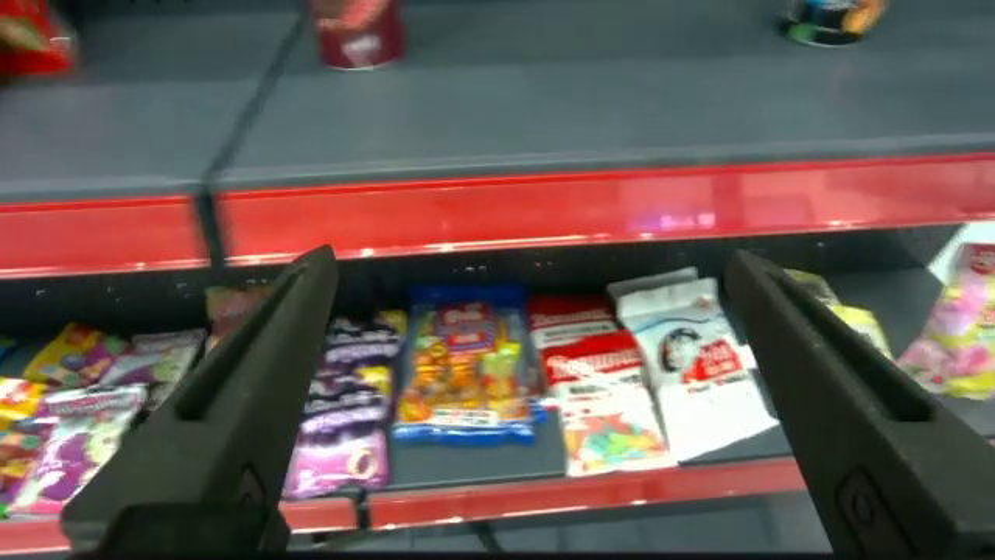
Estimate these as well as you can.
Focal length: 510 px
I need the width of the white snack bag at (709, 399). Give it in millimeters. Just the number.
123
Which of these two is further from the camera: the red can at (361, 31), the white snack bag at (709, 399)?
white snack bag
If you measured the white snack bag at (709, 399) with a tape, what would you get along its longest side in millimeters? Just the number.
213
